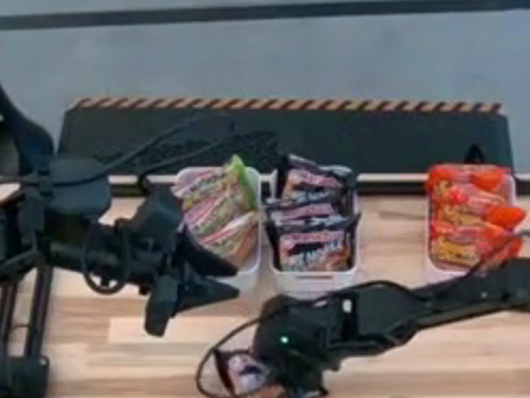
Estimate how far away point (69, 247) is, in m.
0.692
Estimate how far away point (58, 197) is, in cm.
62.4
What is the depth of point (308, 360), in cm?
90.7
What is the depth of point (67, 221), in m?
0.641
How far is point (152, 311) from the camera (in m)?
0.668
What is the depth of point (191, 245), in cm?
76.6
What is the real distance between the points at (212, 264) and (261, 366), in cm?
18.0
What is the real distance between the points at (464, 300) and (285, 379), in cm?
31.2
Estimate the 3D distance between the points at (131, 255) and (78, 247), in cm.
5.4
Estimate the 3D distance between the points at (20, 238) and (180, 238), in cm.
17.3
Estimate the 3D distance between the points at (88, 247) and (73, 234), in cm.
4.0
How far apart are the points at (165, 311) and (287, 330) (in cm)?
20.0
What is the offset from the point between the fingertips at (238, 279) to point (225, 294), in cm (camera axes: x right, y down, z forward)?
-1.2, 1.7, -2.3
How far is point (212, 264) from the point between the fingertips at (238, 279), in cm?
3.6
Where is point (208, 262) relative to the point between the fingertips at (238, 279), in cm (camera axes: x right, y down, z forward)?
-3.5, -2.0, 0.6
